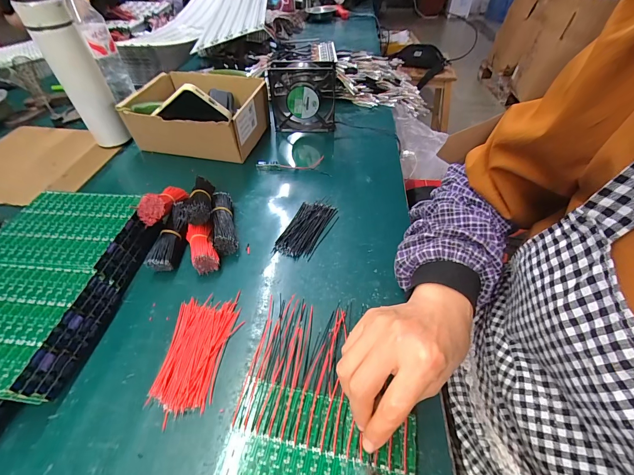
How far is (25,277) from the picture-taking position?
0.320 metres

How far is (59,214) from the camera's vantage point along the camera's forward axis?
389 millimetres

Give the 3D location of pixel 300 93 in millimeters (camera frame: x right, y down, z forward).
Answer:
(-30, -262, 554)

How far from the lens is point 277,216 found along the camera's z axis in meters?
0.450

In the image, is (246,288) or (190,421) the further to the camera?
(246,288)

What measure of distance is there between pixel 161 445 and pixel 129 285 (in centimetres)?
19.3

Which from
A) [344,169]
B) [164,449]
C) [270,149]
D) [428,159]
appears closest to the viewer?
[164,449]

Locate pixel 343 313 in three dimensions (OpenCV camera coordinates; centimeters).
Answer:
(2.9, 8.3, 33.5)

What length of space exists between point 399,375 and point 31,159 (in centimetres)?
70.5

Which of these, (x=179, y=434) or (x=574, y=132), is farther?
(x=179, y=434)

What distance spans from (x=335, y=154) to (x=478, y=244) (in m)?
0.318

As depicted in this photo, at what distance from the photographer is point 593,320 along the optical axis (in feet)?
0.623

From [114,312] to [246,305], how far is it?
5.98 inches

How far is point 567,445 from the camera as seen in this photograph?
22.8 centimetres

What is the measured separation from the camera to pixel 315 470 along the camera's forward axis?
233 millimetres

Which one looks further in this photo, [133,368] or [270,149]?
[270,149]

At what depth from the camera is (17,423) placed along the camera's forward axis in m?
0.272

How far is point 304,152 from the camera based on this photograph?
0.645 meters

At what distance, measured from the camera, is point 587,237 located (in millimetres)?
197

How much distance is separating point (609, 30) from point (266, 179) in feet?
1.397

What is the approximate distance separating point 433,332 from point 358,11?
4.974 ft

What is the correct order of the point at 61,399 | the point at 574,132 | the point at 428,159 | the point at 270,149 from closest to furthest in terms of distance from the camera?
the point at 574,132 < the point at 61,399 < the point at 270,149 < the point at 428,159

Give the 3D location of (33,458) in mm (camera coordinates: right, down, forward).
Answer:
(-236, 184, 254)
